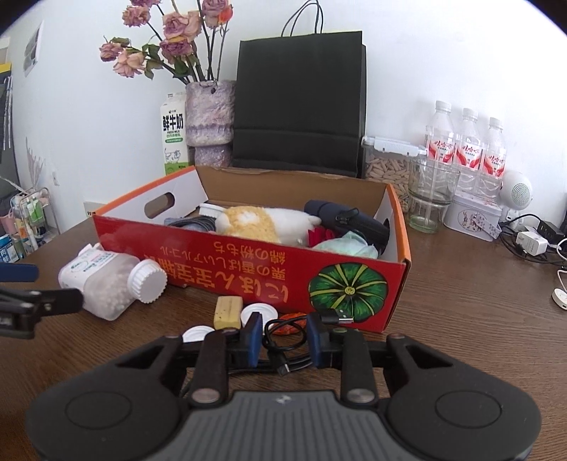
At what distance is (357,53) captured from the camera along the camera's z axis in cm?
33.3

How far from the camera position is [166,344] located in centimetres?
8.1

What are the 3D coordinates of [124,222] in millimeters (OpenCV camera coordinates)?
(-162, -34, 229)

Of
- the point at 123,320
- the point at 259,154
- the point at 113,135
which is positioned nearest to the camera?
the point at 123,320

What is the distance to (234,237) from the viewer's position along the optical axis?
198mm

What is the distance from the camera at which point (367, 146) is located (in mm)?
418

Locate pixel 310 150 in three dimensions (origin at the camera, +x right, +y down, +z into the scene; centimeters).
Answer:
(4.8, -19.6, 46.2)

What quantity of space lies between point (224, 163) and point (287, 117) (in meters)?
0.193

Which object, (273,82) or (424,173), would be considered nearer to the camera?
(424,173)

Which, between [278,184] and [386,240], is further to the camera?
[278,184]

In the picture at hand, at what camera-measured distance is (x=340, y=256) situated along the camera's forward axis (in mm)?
179

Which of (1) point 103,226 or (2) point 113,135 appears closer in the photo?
(1) point 103,226

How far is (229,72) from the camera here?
20.86 inches

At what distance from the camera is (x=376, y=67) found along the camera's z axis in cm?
42.5

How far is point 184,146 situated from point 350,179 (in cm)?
43.3

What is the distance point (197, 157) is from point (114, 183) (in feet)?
1.894

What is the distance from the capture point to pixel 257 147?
1.634ft

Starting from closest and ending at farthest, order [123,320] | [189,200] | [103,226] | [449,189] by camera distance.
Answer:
1. [123,320]
2. [103,226]
3. [449,189]
4. [189,200]

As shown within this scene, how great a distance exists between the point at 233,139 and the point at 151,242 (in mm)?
390

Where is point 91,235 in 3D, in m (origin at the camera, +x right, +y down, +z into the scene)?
(-0.331, -0.035, 0.363)

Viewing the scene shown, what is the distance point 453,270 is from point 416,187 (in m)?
0.163

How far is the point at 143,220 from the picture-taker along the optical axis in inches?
12.77

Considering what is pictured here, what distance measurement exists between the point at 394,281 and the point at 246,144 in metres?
0.437
